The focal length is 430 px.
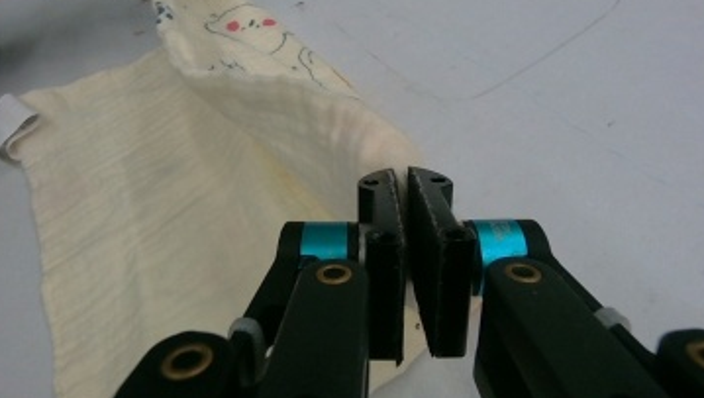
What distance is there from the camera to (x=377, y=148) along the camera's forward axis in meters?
0.145

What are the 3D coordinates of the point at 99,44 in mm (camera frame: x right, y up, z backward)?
(-207, 127, -346)

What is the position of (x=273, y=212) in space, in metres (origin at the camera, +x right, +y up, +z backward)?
(-0.038, -0.007, -0.208)

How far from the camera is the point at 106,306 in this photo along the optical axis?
198 millimetres

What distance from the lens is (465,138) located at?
209 millimetres

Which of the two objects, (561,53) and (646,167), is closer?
(646,167)

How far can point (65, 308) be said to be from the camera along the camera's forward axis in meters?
0.203

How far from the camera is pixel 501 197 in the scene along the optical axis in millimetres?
187

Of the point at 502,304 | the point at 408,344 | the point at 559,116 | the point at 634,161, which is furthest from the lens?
the point at 559,116

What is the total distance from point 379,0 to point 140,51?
0.185 m

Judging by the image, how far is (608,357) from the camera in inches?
2.02

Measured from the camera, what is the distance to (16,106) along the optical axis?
0.278 meters

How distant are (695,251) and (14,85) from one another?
1.472ft

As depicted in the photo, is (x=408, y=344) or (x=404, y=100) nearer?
(x=408, y=344)

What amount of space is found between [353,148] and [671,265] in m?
0.125

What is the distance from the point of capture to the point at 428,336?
85 millimetres

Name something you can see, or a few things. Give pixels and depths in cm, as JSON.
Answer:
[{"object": "cloth", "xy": [167, 210], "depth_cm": 22.4}]

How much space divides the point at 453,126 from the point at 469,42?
2.68 inches
